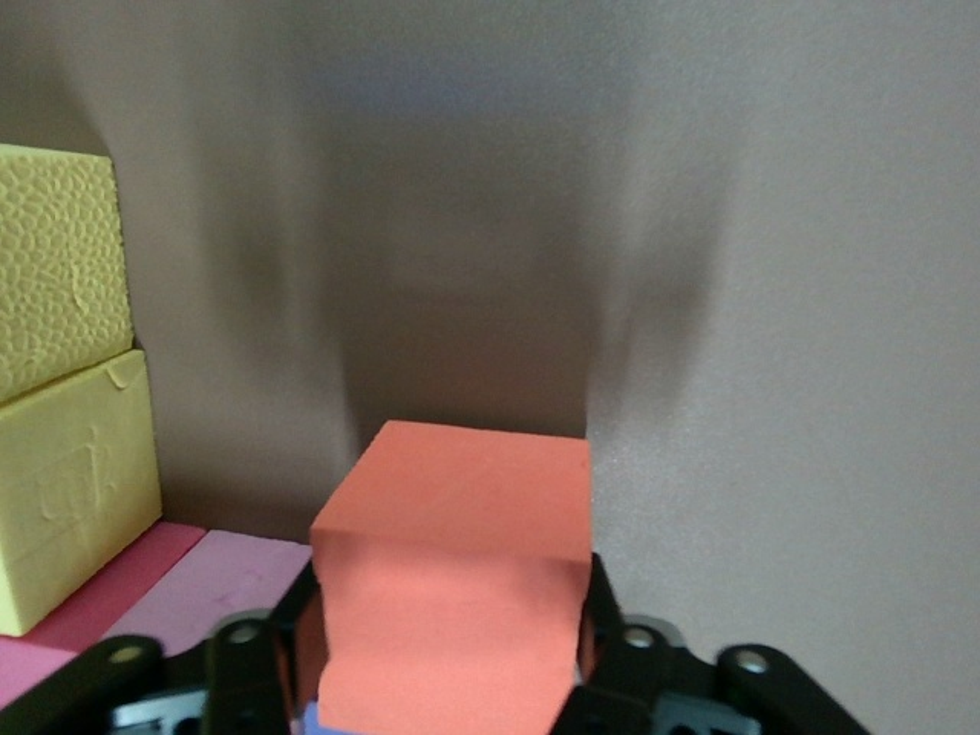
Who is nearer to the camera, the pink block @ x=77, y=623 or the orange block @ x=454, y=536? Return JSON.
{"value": "orange block"}

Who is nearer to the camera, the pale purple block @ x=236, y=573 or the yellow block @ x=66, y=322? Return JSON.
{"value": "yellow block"}

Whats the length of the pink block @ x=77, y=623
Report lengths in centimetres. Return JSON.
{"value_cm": 5.5}

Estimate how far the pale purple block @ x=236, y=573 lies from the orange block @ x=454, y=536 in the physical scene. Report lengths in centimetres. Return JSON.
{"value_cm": 10.4}

